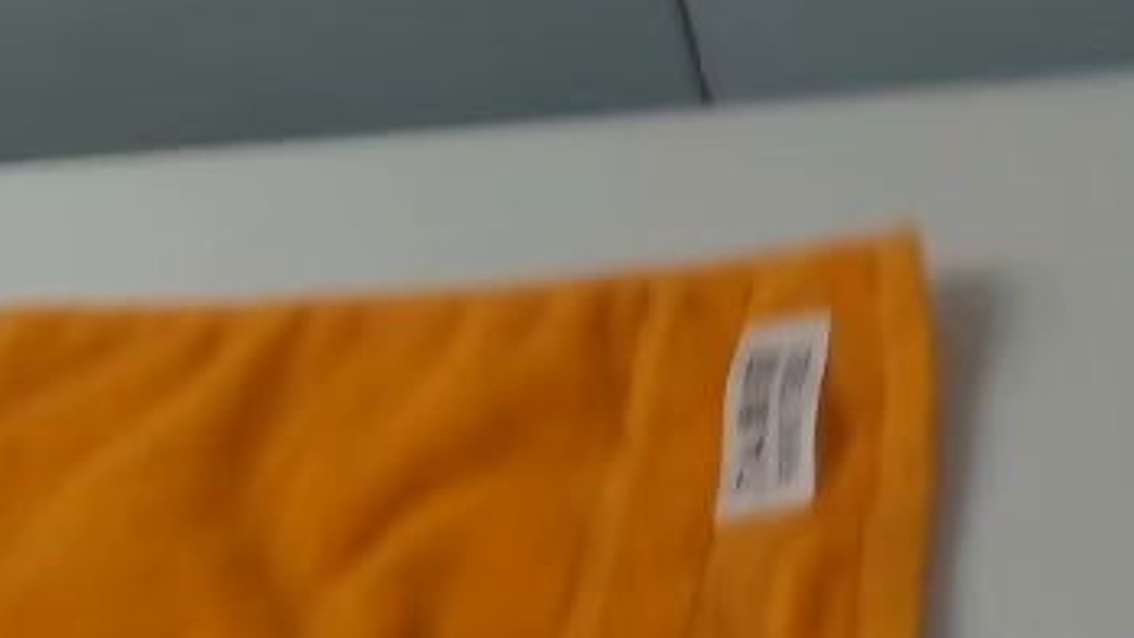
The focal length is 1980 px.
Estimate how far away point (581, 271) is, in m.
0.626
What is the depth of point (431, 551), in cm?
53.6
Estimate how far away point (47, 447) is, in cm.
58.9
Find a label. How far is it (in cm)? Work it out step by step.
Pixel: (780, 366)
Opposite edges: (724, 411), (815, 421)
Apparent span = √((815 - 724)² + (421 - 411)²) = 92 px
Physical span ≈ 2.6 cm
Distance from the camera = focal length × physical span / apparent span = 1980 × 2.6 / 92 = 56.0 cm
